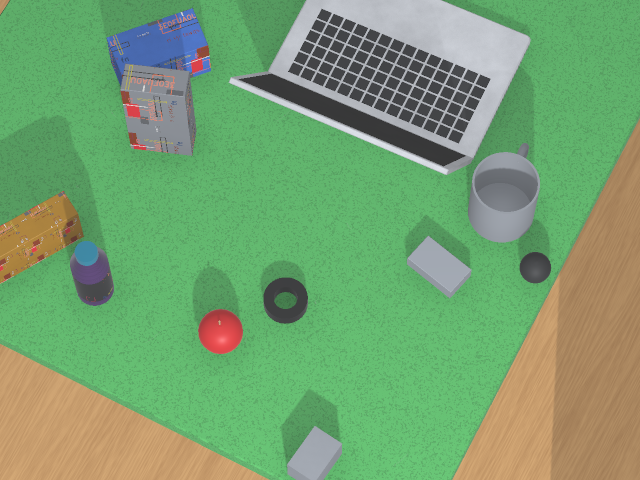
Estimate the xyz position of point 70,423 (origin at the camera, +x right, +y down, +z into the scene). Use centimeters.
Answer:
(-41.7, 30.6, 376.0)

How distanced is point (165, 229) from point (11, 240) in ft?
0.723

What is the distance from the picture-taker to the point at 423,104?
10.352 ft

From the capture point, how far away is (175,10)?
3229 mm

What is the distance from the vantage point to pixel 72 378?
3.032 metres

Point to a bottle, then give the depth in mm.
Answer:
[91, 274], 2962 mm

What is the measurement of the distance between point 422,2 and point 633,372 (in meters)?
0.890

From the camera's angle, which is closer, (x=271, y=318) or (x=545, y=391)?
(x=271, y=318)

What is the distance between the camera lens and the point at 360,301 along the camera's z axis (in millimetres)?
3054

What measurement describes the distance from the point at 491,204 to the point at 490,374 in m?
0.247

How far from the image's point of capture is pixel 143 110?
3024mm

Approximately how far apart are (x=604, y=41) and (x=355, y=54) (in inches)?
14.03

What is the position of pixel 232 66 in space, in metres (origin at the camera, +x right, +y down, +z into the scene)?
(-0.124, -0.246, 3.194)

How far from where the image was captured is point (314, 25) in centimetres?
320.4

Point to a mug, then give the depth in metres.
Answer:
(504, 195), 3.110 metres

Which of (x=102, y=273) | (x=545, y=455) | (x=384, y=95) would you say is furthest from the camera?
(x=545, y=455)

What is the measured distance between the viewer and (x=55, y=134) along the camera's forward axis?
315.2 centimetres

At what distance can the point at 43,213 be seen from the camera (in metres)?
3.017

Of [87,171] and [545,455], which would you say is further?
[545,455]
